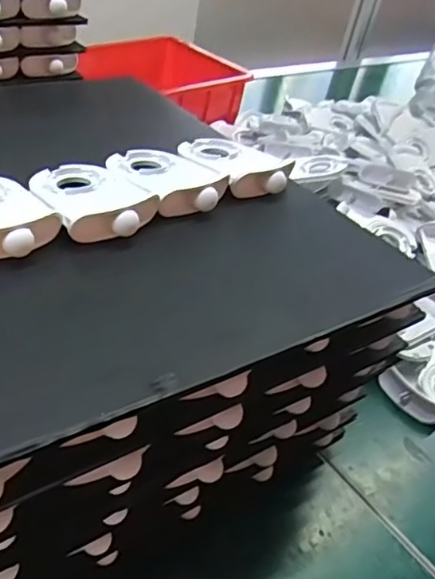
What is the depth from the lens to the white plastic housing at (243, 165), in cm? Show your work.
Edges: (177, 150), (286, 184)
Real size parallel to the image plane ≈ 8.1 cm
Size in the image = √((286 − 177)² + (184 − 150)²) = 114 px
Focal length ≈ 560 px
Depth = focal length × real size / size in the image = 560 × 8.1 / 114 = 39.8 cm
